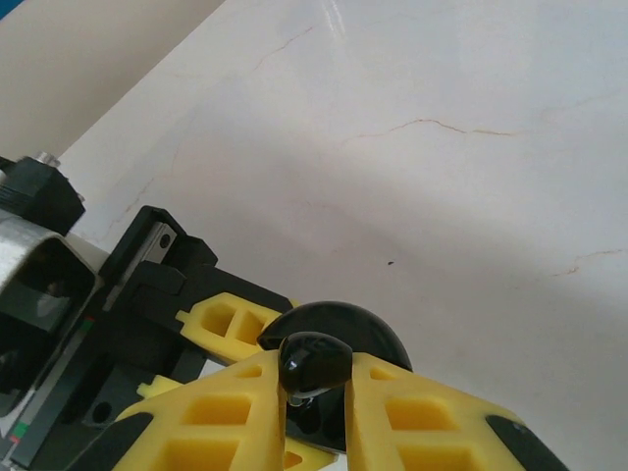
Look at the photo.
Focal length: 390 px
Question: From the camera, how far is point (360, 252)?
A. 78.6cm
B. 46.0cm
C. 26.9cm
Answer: C

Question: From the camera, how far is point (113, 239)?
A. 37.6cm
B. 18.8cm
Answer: A

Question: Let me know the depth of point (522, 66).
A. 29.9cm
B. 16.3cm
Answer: A

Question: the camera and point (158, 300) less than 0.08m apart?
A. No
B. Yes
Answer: A

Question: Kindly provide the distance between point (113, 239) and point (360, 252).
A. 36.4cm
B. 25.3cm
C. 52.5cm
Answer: B

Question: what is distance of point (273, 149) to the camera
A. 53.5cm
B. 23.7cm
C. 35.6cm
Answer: C

